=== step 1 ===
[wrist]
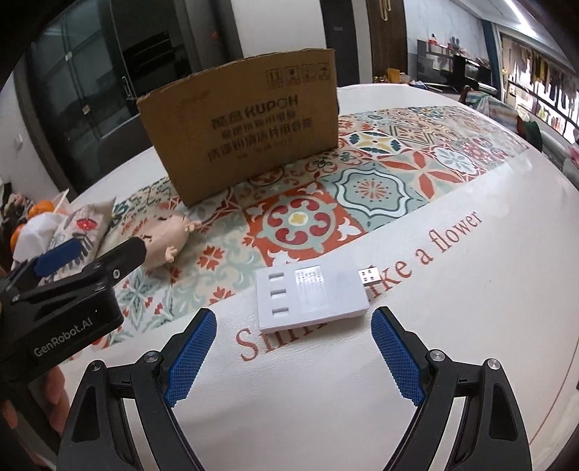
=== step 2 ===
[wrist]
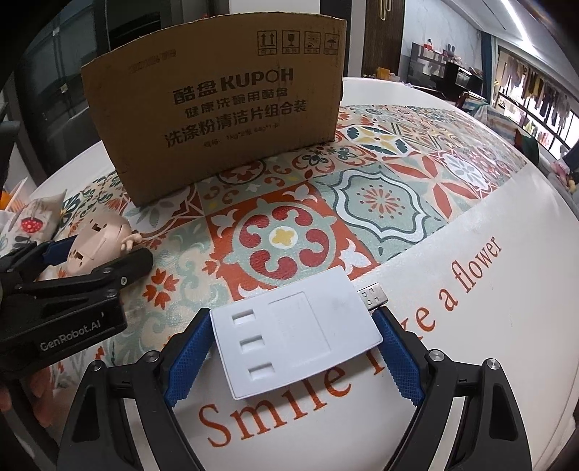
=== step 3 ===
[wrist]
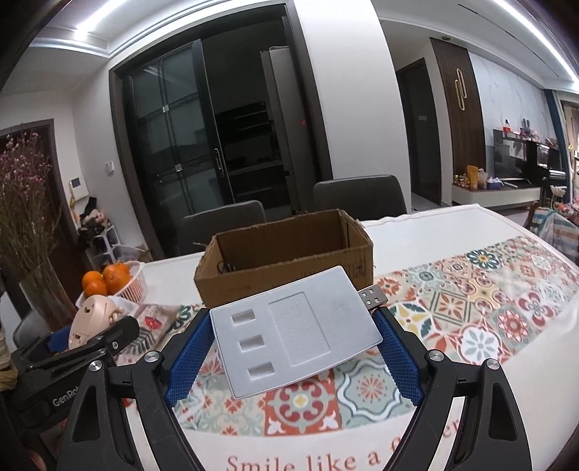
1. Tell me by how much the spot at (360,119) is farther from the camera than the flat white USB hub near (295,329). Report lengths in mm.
1148
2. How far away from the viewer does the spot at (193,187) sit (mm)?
1532
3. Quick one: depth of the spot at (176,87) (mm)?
1167
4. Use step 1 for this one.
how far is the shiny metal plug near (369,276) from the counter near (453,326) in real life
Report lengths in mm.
79
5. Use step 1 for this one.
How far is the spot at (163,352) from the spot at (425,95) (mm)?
897
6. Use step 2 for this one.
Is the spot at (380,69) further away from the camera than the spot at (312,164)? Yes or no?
yes
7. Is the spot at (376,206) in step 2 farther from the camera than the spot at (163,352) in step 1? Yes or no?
yes
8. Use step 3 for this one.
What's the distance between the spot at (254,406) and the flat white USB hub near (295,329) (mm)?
223
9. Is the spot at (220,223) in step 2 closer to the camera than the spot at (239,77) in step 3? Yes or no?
yes
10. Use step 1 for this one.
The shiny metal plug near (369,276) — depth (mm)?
153
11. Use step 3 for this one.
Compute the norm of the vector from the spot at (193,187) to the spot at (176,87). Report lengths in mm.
830
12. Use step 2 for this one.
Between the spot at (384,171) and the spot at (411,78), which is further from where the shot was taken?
spot at (411,78)
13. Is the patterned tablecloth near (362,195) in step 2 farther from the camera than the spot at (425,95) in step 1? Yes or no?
no
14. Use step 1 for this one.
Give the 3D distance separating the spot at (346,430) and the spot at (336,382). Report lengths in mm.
34
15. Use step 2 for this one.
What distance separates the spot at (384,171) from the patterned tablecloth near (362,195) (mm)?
52
